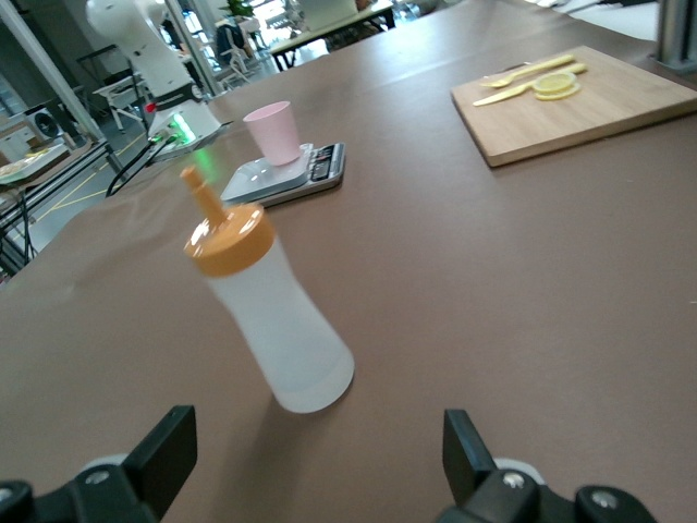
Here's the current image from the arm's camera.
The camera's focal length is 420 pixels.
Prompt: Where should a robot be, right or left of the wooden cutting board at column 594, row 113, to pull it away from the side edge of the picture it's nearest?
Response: left

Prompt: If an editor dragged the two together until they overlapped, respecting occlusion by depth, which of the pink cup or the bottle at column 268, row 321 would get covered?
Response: the pink cup

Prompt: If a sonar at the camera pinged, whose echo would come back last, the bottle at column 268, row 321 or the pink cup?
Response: the pink cup

